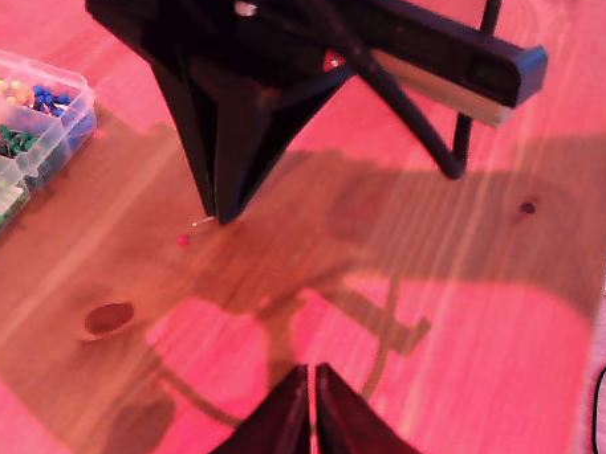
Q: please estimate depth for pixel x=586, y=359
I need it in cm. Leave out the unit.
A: 20.3
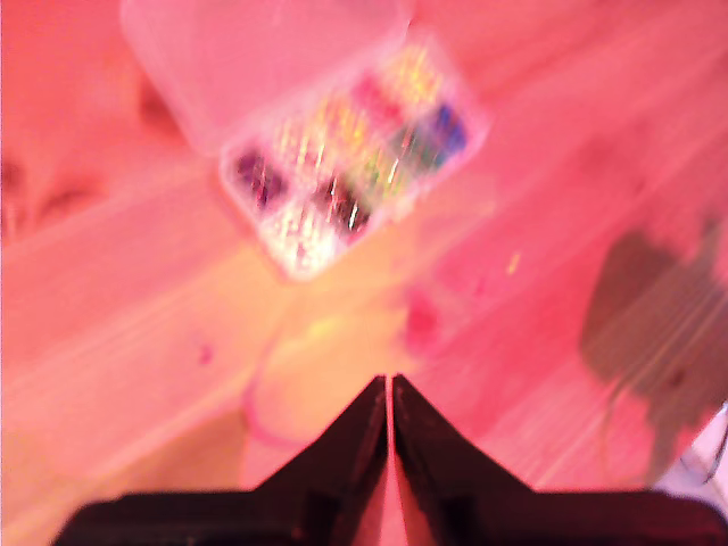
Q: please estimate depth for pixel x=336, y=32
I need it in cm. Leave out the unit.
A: 27.0
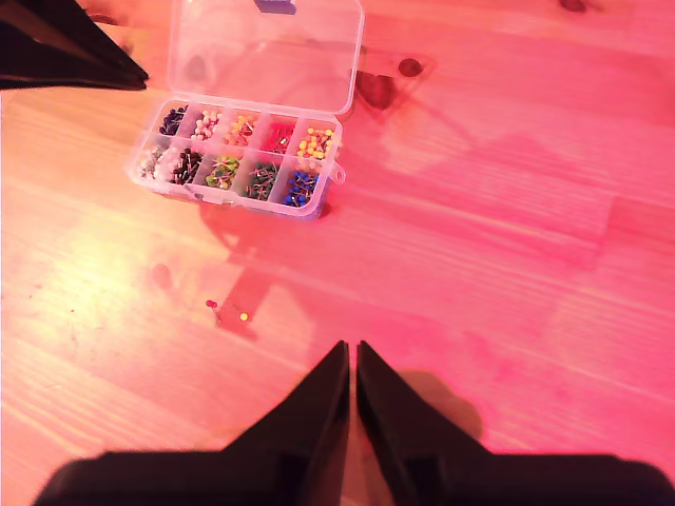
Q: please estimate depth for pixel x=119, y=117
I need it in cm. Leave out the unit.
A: 33.6
